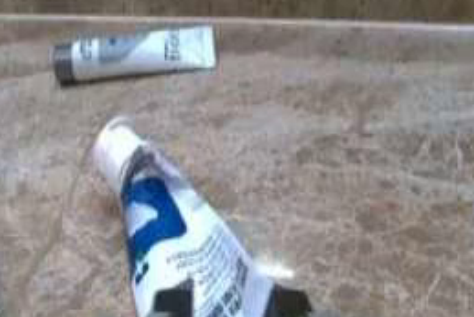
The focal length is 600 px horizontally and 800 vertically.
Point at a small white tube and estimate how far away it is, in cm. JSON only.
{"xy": [167, 50], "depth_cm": 42.8}
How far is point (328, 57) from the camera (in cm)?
41.2
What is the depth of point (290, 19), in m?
0.46
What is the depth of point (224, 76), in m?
0.41
